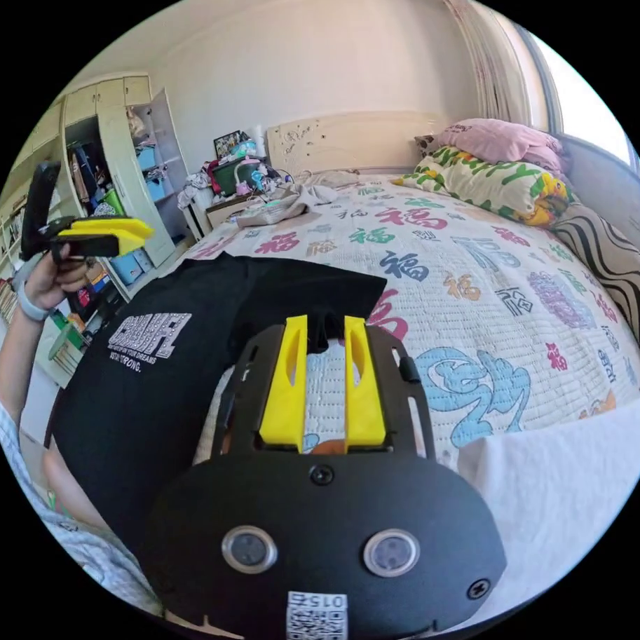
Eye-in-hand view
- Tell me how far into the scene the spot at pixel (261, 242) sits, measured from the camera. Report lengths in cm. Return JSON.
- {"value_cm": 54.9}
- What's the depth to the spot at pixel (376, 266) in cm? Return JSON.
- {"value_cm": 33.4}
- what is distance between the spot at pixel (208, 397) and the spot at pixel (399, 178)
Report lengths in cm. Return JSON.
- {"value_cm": 129.2}
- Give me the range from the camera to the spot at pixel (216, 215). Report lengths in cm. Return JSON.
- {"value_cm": 148.2}
